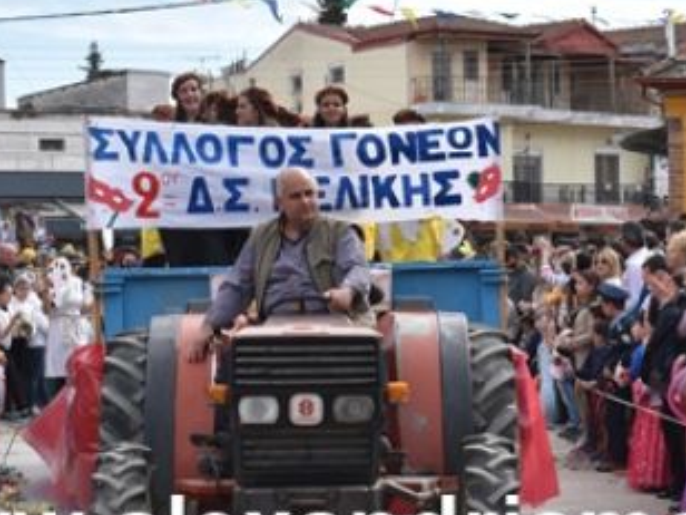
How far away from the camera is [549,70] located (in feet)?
230

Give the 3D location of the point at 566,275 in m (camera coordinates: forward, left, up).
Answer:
(20.21, -2.60, -0.21)

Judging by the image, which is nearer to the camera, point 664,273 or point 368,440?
point 368,440

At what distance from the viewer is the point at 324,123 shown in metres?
12.4

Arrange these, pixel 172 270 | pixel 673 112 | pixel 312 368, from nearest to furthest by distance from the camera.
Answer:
1. pixel 312 368
2. pixel 172 270
3. pixel 673 112

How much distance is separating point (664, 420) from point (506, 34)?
5515cm

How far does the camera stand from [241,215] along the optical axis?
11569mm

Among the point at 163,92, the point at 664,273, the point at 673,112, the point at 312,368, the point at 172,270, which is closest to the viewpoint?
the point at 312,368

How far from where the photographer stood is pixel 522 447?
1028 cm

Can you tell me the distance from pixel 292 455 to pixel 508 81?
203ft

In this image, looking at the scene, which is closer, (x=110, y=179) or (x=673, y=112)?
(x=110, y=179)

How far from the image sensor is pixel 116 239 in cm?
2233

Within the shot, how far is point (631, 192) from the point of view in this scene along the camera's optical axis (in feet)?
235

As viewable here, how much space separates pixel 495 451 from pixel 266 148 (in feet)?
13.1

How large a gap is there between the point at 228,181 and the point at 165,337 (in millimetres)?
2741

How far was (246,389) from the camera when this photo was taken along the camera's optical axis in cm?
782

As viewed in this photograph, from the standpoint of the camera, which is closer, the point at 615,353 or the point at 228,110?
the point at 228,110

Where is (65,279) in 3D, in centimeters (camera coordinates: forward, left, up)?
(2037, 323, -26)

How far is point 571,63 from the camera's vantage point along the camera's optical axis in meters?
70.9

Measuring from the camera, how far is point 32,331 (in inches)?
827

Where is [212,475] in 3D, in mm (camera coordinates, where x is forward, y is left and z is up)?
(8342, 623, -1044)

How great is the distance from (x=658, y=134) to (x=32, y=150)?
4507 centimetres

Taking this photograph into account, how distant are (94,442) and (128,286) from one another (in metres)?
1.16
